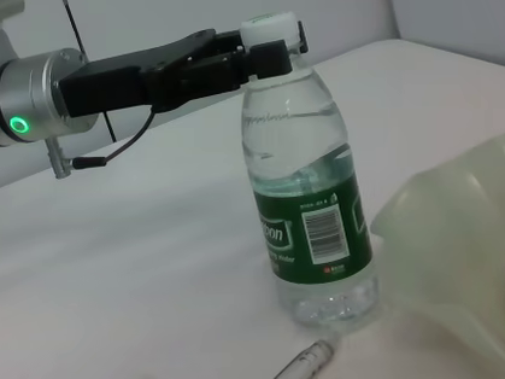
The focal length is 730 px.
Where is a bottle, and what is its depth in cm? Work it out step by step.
Pixel: (298, 158)
Edge pixels: (268, 16), (334, 325)
Span in pixels = sqrt((334 - 268)^2 + (325 - 16)^2) = 316 px
Physical span: about 17.8 cm
Distance = focal length * physical span / span in pixels = 730 * 17.8 / 316 = 41.1 cm
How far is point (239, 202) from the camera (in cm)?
60.2
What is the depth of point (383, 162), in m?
0.592
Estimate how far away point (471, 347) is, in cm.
32.5
